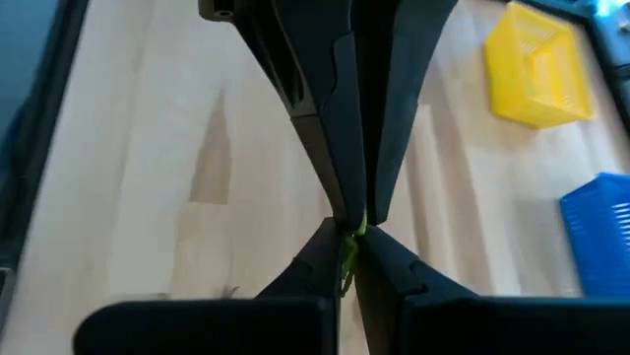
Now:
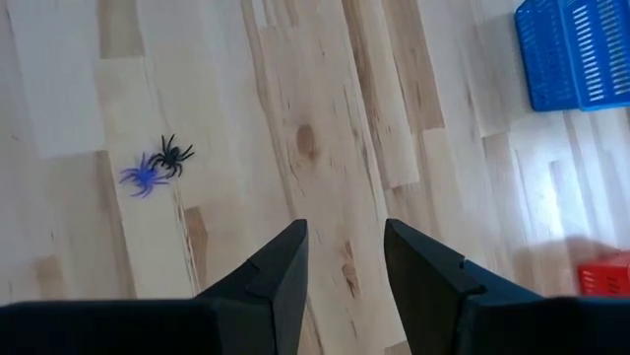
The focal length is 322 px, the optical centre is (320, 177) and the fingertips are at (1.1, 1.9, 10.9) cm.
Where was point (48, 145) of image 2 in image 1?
[118, 279]
